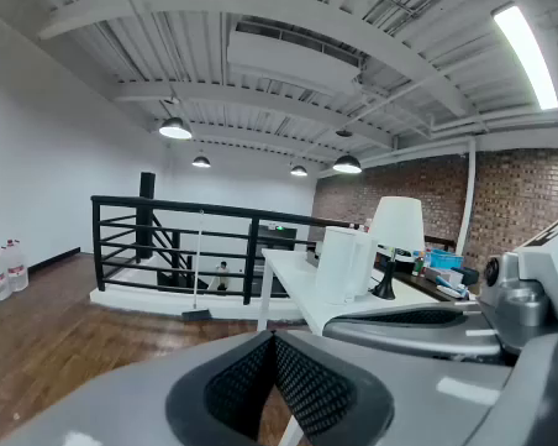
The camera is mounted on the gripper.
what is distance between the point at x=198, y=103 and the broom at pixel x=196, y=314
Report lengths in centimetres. Just about 398.0 cm.
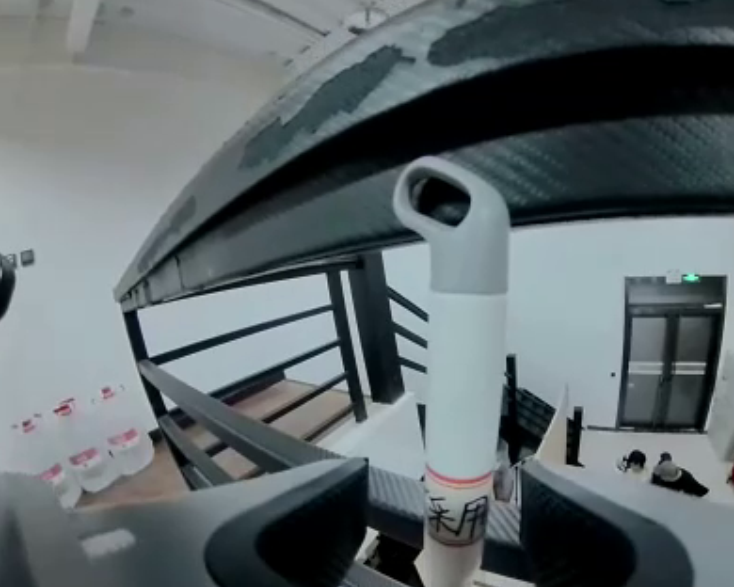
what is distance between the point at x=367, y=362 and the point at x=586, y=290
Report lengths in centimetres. Just about 436.8 cm.
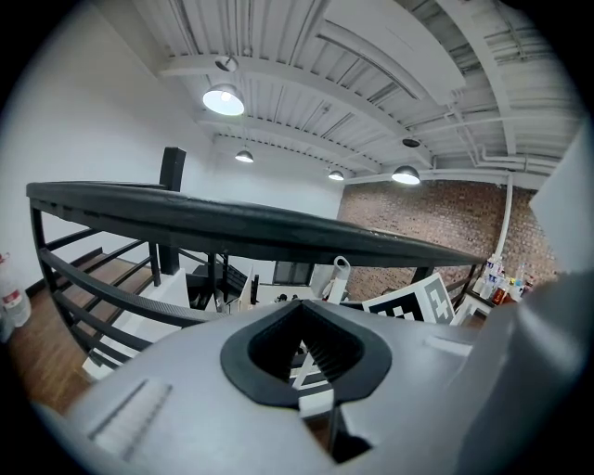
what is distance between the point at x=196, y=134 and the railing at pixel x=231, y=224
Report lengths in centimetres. Just about 445.3 cm.
